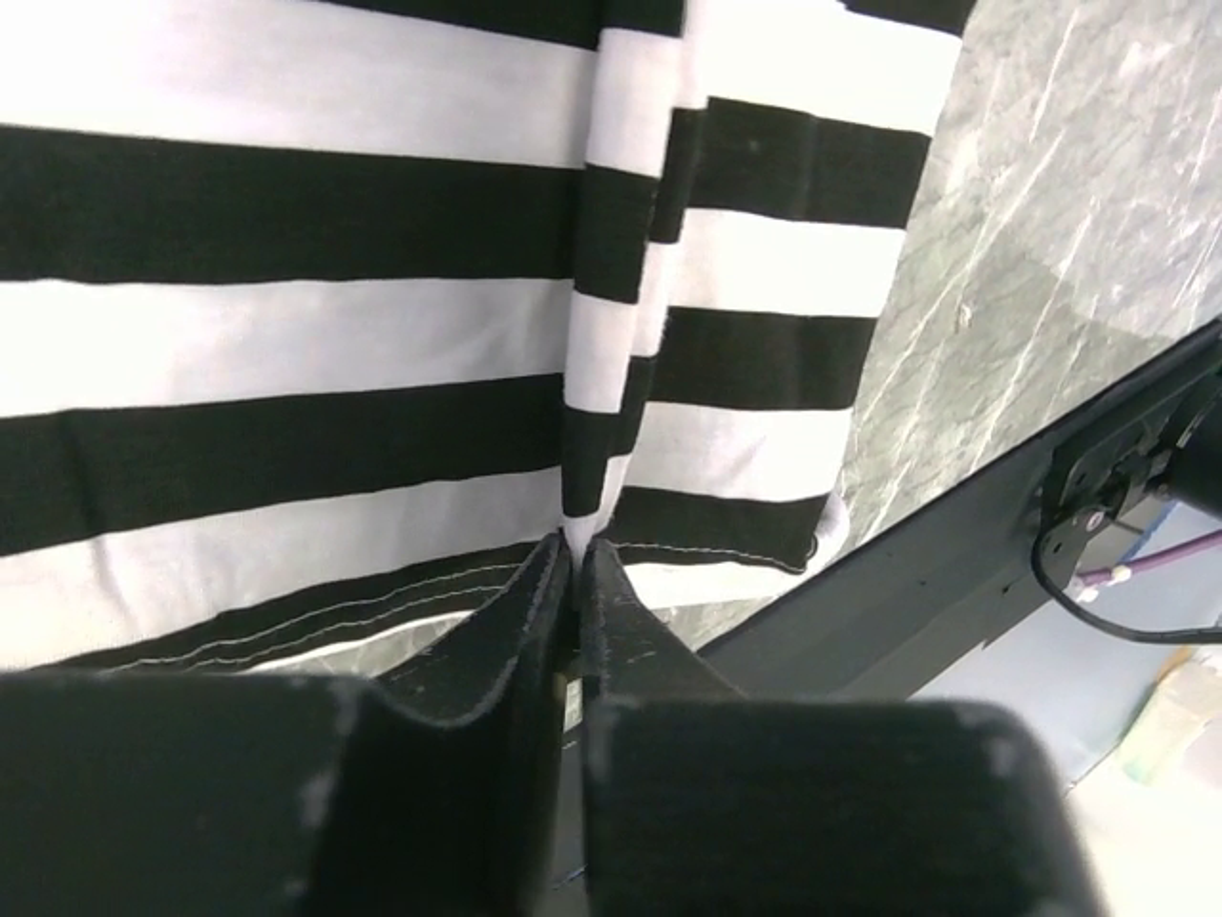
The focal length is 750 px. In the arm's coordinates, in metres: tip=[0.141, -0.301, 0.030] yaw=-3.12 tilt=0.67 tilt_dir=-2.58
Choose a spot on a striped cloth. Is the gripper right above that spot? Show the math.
Striped cloth: at (354, 266)
Spot straight below the gripper: (549, 522)
Error right in the image ≈ -0.030 m
Error up in the image ≈ 0.059 m
Image right, in the arm's axes = (cos(yaw), sin(yaw)) = (cos(-3.12), sin(-3.12)) = (-1.000, -0.022)
Image up, in the arm's axes = (-sin(yaw), cos(yaw)) = (0.022, -1.000)
Move = error right × image right + error up × image up = -0.030 × (-1.000, -0.022) + 0.059 × (0.022, -1.000) = (0.031, -0.058) m
Goal = tip + move = (0.141, -0.301) + (0.031, -0.058) = (0.172, -0.359) m
Distance to move = √(0.031² + (-0.058)²) = 0.066 m
Lined up (within 0.02 m)? 0.066 ≥ 0.02, so no
